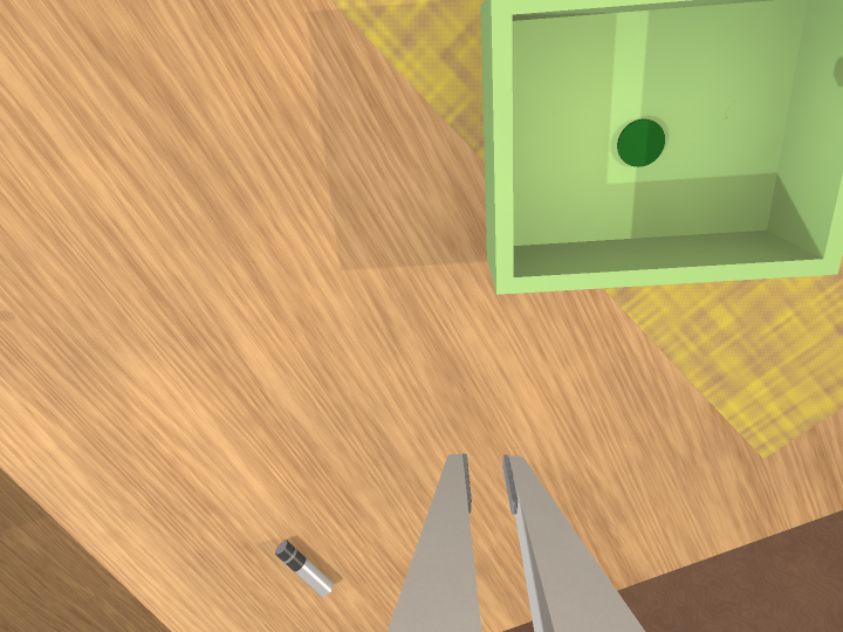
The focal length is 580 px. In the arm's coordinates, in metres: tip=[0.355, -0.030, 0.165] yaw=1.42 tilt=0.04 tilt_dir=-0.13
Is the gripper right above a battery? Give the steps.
Battery: at (303, 568)
Where the gripper would land: (460, 278)
Gap right in the image ≈ -0.088 m
Gap up in the image ≈ -0.189 m
Image right, in the arm's axes = (cos(yaw), sin(yaw)) = (cos(1.42), sin(1.42)) = (0.150, 0.989)
Image up, in the arm's axes = (-sin(yaw), cos(yaw)) = (-0.989, 0.150)
Move = gap right × image right + gap up × image up = -0.088 × (0.150, 0.989) + (-0.189) × (-0.989, 0.150) = (0.174, -0.115) m
Goal = tip + move = (0.355, -0.030) + (0.174, -0.115) = (0.529, -0.145) m
Distance to move = √(0.174² + (-0.115)²) = 0.209 m
Lined up (within 0.02 m)? 0.209 ≥ 0.02, so no
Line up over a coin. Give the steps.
Coin: at (641, 143)
Where the gripper would land: (460, 278)
Gap right in the image ≈ 0.076 m
Gap up in the image ≈ 0.066 m
Image right, in the arm's axes = (cos(yaw), sin(yaw)) = (cos(1.42), sin(1.42)) = (0.150, 0.989)
Image up, in the arm's axes = (-sin(yaw), cos(yaw)) = (-0.989, 0.150)
Move = gap right × image right + gap up × image up = 0.076 × (0.150, 0.989) + 0.066 × (-0.989, 0.150) = (-0.054, 0.085) m
Goal = tip + move = (0.355, -0.030) + (-0.054, 0.085) = (0.301, 0.055) m
Distance to move = √((-0.054)² + 0.085²) = 0.101 m
Lined up already (within 0.02 m)? 0.101 ≥ 0.02, so no
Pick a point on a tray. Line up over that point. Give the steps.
Tray: at (715, 162)
Where the gripper would land: (460, 278)
Gap right in the image ≈ 0.111 m
Gap up in the image ≈ 0.059 m
Image right, in the arm's axes = (cos(yaw), sin(yaw)) = (cos(1.42), sin(1.42)) = (0.150, 0.989)
Image up, in the arm's axes = (-sin(yaw), cos(yaw)) = (-0.989, 0.150)
Move = gap right × image right + gap up × image up = 0.111 × (0.150, 0.989) + 0.059 × (-0.989, 0.150) = (-0.042, 0.119) m
Goal = tip + move = (0.355, -0.030) + (-0.042, 0.119) = (0.313, 0.089) m
Distance to move = √((-0.042)² + 0.119²) = 0.126 m
Lined up already (within 0.02 m)? 0.126 ≥ 0.02, so no
